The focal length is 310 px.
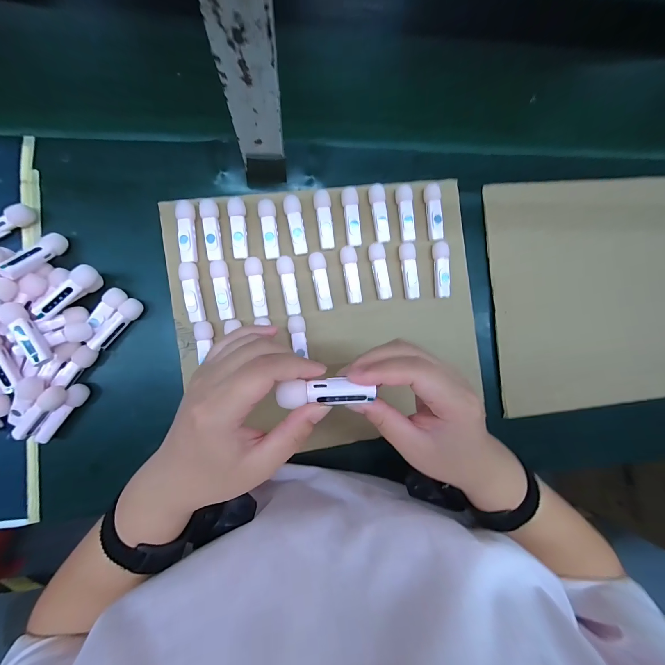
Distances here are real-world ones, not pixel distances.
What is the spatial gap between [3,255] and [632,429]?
0.790 meters

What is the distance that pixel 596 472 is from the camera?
3.057ft

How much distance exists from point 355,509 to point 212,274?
0.878ft

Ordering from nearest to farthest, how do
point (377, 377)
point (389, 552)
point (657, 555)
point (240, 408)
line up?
point (240, 408), point (377, 377), point (389, 552), point (657, 555)

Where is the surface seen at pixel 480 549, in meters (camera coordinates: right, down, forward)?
(0.103, 0.152, 0.215)

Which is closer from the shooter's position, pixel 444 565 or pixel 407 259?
pixel 444 565

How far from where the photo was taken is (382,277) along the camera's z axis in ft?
1.163

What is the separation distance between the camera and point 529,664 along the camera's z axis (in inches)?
6.49

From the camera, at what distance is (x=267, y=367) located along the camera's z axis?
0.184 metres

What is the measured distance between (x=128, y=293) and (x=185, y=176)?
0.144 m

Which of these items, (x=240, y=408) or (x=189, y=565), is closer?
(x=240, y=408)

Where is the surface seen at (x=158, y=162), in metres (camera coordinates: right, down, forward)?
(-0.191, -0.186, 0.338)

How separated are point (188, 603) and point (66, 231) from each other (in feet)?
1.190

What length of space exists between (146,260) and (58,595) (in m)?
0.299

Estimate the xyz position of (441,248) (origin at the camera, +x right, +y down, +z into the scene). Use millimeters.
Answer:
(129, -99, 363)

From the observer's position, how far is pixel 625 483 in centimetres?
85.4

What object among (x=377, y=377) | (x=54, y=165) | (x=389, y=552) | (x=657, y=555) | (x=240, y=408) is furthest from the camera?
(x=657, y=555)

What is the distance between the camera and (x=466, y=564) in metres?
0.203

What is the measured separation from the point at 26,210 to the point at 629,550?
85.46 inches

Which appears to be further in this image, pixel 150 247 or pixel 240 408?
pixel 150 247

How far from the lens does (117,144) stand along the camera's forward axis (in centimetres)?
33.4

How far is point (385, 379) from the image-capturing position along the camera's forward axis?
7.49 inches

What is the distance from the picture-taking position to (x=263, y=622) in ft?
0.580
